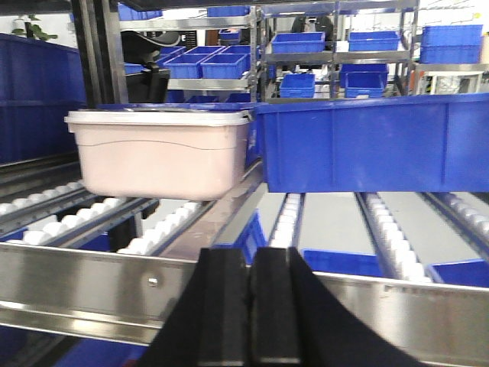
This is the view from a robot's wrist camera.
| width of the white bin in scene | 0.154 metres |
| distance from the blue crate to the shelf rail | 0.504 metres |
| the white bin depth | 0.644 metres |
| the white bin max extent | 0.295 metres |
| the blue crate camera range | 0.668 metres |
